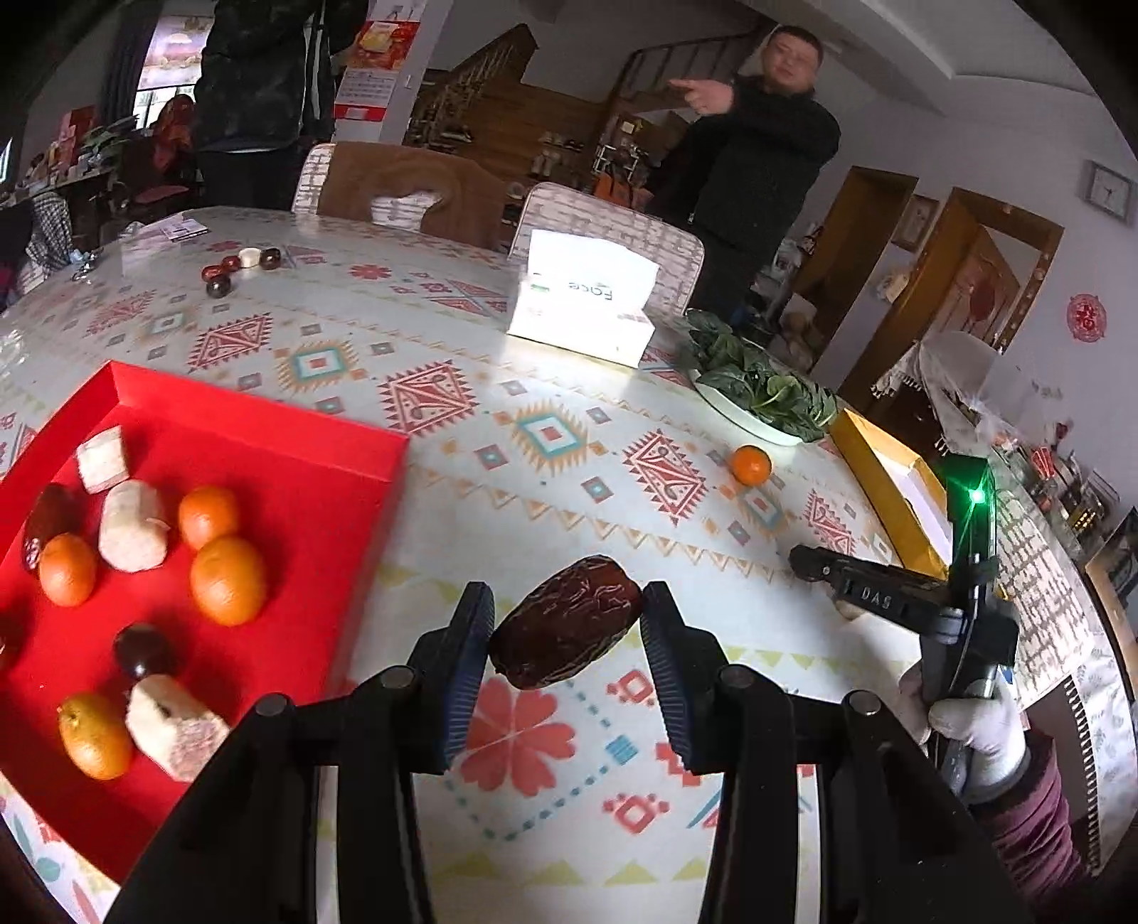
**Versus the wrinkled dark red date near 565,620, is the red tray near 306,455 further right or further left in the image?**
left

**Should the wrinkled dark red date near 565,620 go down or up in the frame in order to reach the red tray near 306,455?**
up

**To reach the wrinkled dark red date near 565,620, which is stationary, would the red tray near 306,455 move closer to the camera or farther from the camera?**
closer

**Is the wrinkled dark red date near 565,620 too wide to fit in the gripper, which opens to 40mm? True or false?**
false

